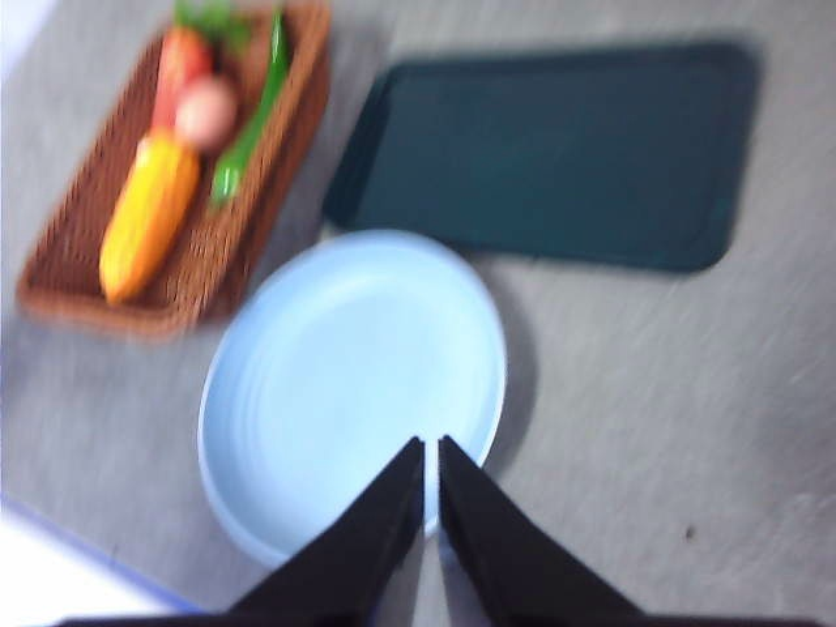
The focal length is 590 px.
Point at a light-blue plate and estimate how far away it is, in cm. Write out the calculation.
Location: (367, 346)
Opposite edges: (198, 425), (505, 358)
Size in the image = √((505 − 198)² + (425 − 358)²) = 314 px
Physical size ≈ 19.7 cm
Distance from the camera = focal length × physical size / size in the image = 590 × 19.7 / 314 = 37.0 cm
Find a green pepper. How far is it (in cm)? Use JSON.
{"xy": [233, 162], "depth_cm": 43.1}
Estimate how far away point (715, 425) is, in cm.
27.9
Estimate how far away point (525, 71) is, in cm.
41.2
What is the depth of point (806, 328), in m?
0.281
